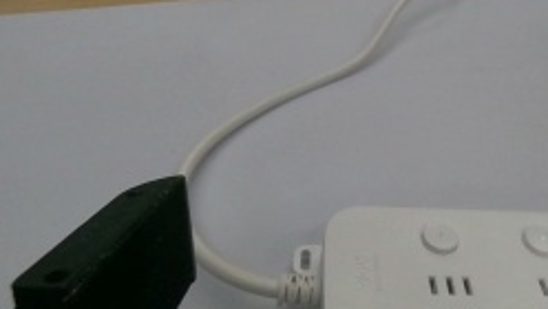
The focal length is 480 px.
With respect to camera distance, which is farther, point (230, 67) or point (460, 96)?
point (230, 67)

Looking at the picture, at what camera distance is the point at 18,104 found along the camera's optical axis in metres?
0.312

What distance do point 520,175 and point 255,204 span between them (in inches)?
5.84

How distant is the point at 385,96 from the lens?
0.315 metres

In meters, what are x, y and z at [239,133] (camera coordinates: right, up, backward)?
(-0.019, 0.012, -0.285)

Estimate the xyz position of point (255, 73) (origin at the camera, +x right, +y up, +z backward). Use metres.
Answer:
(-0.012, 0.055, -0.338)

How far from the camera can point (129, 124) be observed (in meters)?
0.294

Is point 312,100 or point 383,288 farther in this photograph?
point 312,100

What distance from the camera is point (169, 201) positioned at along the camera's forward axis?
88mm

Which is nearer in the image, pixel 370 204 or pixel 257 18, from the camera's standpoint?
pixel 370 204

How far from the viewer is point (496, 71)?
342 mm

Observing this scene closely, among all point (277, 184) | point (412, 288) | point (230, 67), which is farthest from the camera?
point (230, 67)

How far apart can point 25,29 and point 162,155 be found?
0.637 ft

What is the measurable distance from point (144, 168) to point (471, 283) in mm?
174

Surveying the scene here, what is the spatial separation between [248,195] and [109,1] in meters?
0.307

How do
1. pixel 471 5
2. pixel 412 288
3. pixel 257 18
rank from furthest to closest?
pixel 471 5
pixel 257 18
pixel 412 288

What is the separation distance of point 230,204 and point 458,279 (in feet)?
0.386

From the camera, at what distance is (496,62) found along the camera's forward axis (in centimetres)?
35.2

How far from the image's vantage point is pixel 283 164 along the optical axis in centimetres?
26.4

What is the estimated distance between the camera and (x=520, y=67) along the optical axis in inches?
13.70

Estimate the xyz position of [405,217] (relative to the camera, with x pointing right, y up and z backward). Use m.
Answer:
(0.054, -0.026, -0.190)

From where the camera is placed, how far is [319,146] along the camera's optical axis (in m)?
0.275

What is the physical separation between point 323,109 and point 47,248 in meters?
0.168
